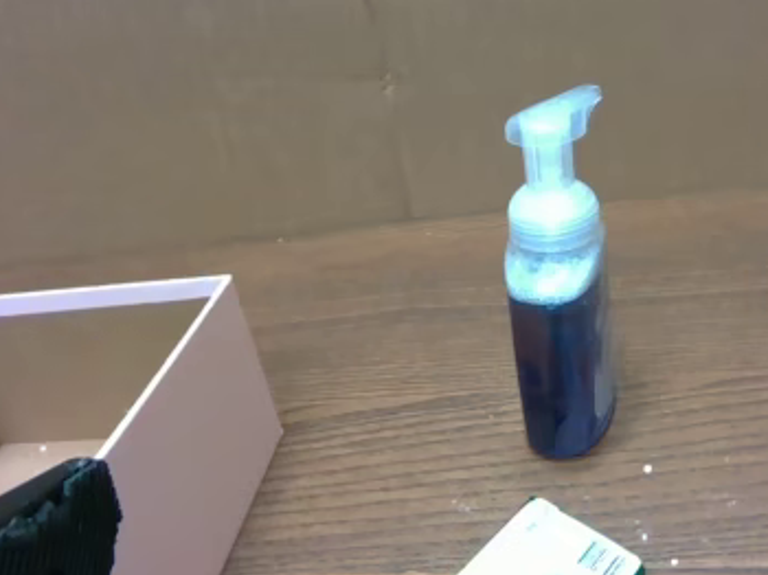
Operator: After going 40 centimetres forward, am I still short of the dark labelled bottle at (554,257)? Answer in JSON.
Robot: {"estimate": false}
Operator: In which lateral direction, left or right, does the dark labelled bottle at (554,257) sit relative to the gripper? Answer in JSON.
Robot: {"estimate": "right"}
